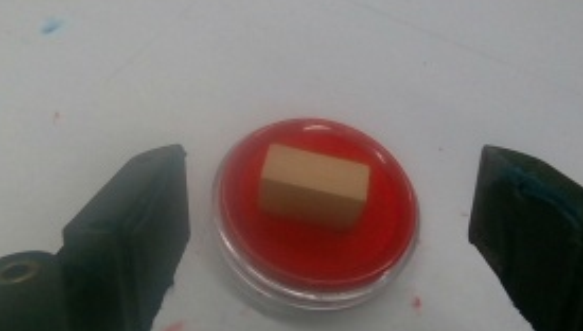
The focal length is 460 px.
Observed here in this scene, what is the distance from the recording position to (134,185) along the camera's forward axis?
0.080m

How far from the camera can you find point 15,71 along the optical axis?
0.689 feet

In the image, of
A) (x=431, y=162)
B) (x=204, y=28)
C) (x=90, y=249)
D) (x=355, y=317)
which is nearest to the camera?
(x=90, y=249)

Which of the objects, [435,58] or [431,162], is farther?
[435,58]

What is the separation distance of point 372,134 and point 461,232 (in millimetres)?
60

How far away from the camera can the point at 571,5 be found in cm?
31.8

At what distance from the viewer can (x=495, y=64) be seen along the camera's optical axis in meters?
0.266

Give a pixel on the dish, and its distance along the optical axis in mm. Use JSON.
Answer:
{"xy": [312, 253], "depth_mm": 160}

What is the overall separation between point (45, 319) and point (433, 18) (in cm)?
27.8

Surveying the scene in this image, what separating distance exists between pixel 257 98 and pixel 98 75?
75mm

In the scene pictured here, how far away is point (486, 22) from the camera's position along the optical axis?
0.950 feet

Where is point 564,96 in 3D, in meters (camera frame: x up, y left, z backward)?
(0.039, -0.155, -0.259)

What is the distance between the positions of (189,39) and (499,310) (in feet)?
0.625

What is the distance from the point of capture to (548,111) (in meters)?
0.249

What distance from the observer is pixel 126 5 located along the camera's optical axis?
24.8 centimetres

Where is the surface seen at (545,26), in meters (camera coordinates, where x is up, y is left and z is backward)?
(0.091, -0.166, -0.298)

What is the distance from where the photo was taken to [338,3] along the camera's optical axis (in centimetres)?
27.8

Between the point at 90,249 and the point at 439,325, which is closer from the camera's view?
the point at 90,249
